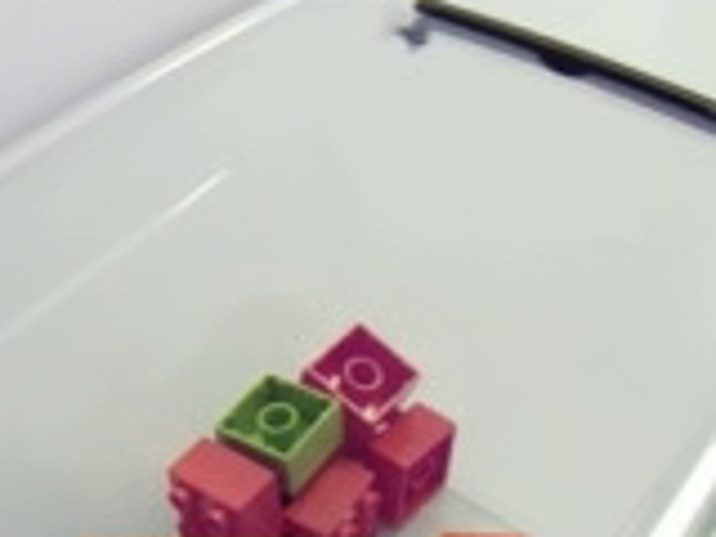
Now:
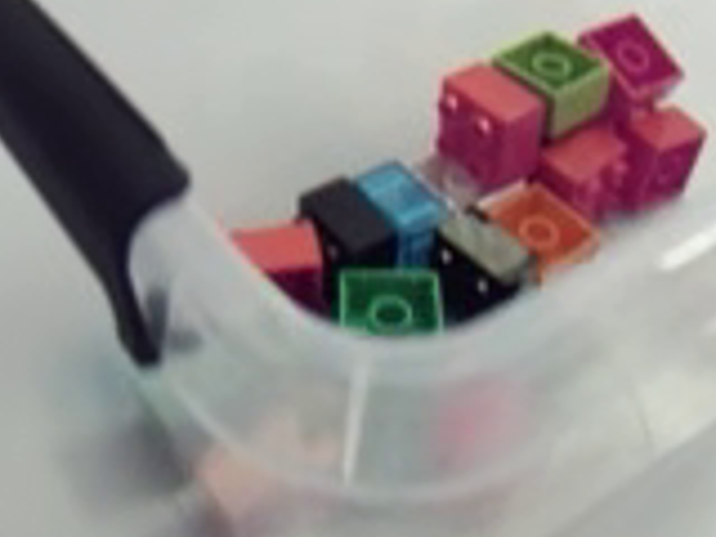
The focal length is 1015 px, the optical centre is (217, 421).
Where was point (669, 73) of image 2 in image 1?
[405, 378]
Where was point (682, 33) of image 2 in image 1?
[412, 324]
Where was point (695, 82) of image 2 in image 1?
[432, 375]
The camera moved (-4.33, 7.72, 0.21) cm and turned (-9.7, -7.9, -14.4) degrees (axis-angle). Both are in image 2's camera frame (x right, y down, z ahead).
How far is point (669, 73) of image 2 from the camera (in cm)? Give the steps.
Same point in image 1: (405, 378)
Lens distortion: too large to triangulate
Estimated depth ≈ 33.1 cm
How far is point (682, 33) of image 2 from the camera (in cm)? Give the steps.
Same point in image 1: (412, 324)
Lens distortion: too large to triangulate
Estimated depth ≈ 33.5 cm
